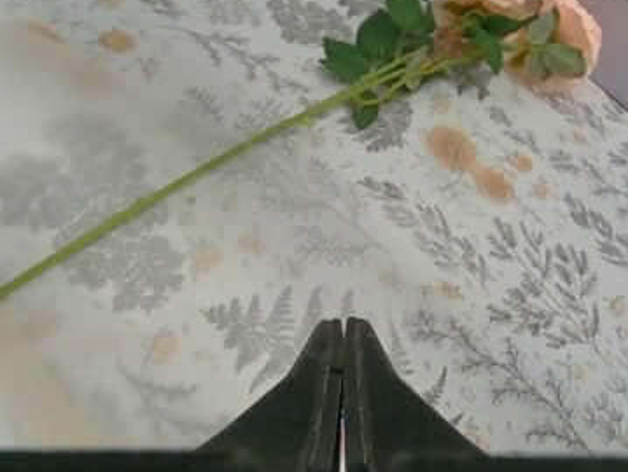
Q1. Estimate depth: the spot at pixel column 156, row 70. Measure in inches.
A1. Approx. 17.8 in.

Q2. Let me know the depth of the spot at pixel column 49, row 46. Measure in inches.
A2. Approx. 17.2 in.

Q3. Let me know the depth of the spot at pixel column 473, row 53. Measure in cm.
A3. Approx. 51.3 cm.

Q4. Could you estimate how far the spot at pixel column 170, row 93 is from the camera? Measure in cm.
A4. Approx. 44.5 cm.

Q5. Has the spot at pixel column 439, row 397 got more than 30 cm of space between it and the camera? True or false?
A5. True.

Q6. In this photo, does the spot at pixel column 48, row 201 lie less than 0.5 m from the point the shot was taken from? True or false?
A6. True.

